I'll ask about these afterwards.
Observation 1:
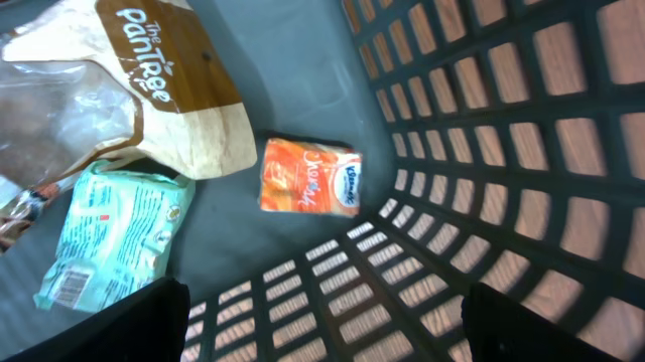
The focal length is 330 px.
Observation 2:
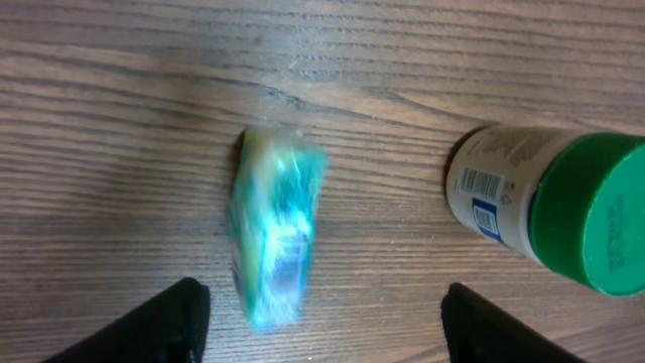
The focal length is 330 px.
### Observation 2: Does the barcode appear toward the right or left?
Right

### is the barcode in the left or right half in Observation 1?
Left

